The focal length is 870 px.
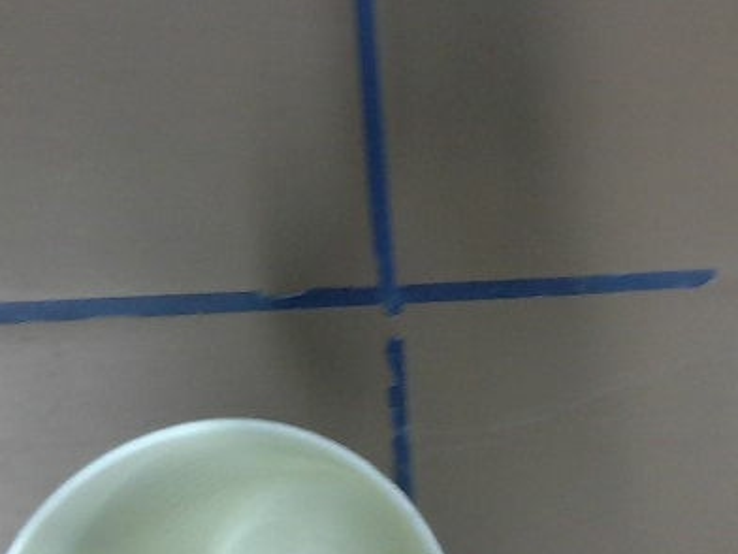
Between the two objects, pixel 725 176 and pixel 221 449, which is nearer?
pixel 221 449

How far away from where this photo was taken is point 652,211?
47.0cm

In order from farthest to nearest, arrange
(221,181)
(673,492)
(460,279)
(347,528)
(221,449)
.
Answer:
(673,492), (460,279), (221,181), (347,528), (221,449)

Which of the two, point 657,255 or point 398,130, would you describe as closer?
point 398,130

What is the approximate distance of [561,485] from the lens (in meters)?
0.459

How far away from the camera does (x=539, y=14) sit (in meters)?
0.454

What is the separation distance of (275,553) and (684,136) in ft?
1.185

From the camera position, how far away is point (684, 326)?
47.5cm

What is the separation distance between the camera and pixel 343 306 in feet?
1.416

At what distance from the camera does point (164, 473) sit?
0.577 feet

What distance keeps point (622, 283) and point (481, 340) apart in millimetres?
85

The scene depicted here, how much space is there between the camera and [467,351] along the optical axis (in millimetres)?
447

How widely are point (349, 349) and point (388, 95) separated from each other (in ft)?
0.419

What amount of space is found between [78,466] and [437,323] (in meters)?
0.185

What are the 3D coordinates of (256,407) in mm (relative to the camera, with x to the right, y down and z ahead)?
(-54, 64, 422)

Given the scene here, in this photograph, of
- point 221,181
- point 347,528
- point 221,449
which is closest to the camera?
point 221,449

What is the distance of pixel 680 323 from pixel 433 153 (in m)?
0.166

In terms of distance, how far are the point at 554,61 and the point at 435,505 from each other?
0.780 ft

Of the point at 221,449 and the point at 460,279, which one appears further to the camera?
the point at 460,279

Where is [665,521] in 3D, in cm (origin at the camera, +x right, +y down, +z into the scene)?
(16.3, 13.4, 47.4)

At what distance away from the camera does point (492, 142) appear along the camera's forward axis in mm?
448

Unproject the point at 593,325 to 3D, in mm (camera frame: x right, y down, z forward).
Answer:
(120, 26, 463)

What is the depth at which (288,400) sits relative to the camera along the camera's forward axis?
426 millimetres
